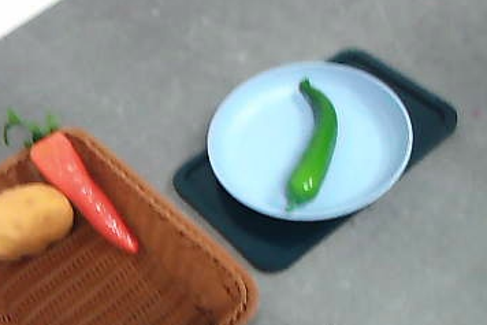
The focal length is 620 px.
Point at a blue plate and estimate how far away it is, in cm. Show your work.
Pixel: (260, 129)
Edges: (208, 141), (412, 141)
Span in pixels = 412 - 208 = 204 px
Actual span ≈ 20.5 cm
Distance = focal length · actual span / span in pixels = 620 · 20.5 / 204 = 62.3 cm
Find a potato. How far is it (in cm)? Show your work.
Pixel: (26, 217)
Edges: (12, 188), (30, 253)
Span in pixels = √((30 - 12)² + (253 - 188)²) = 67 px
Actual span ≈ 6.2 cm
Distance = focal length · actual span / span in pixels = 620 · 6.2 / 67 = 57.4 cm
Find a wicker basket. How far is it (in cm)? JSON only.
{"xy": [41, 317], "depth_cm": 55.9}
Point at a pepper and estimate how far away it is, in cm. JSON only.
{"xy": [305, 180], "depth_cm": 59.1}
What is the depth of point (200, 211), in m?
0.612
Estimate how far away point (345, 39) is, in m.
0.725
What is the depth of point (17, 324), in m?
0.555
